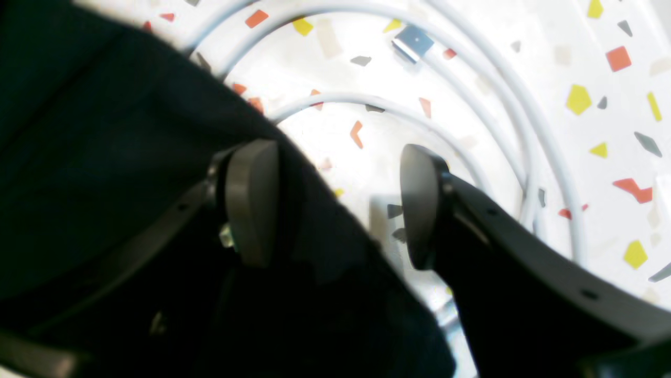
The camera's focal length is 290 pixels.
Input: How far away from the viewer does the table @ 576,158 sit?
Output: 12.5 cm
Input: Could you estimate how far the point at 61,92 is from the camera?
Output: 11.7 cm
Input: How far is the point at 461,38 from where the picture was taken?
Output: 12.4 cm
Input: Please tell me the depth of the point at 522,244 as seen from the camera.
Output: 6.4 cm
